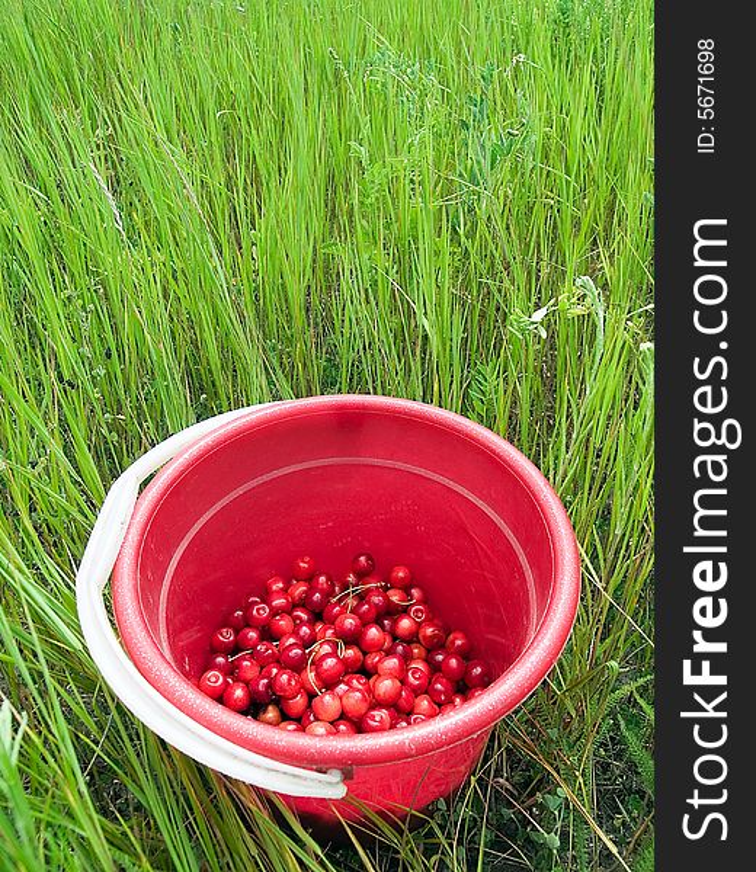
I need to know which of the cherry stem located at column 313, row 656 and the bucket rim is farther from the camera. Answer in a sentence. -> The cherry stem is more distant.
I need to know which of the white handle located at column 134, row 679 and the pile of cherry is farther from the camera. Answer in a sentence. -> The pile of cherry is more distant.
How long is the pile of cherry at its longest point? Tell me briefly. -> 0.193 m or so.
